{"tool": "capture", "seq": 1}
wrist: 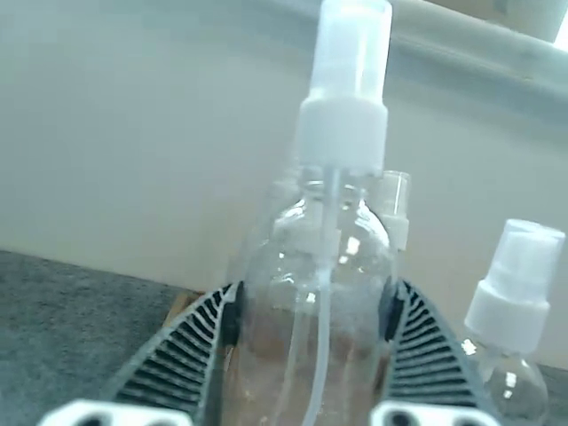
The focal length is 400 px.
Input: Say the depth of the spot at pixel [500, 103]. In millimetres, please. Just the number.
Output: 339
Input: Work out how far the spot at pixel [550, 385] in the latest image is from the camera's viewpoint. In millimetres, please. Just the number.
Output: 347
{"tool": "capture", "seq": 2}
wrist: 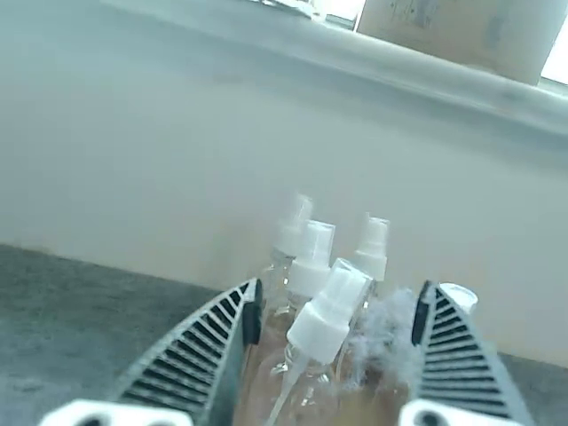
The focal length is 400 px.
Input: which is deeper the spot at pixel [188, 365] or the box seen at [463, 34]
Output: box seen at [463, 34]
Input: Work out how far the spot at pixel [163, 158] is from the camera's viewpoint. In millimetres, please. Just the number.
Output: 380
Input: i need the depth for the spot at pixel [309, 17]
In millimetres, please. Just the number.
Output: 313
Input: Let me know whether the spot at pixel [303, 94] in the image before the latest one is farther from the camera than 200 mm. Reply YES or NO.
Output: YES.
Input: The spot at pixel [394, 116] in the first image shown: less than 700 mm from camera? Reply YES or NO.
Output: YES.
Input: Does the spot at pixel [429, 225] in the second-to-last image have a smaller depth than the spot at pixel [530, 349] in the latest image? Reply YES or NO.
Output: YES.
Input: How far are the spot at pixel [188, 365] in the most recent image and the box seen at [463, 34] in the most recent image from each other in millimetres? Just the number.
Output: 394
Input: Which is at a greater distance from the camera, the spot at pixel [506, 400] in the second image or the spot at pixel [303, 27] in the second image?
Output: spot at pixel [303, 27] in the second image
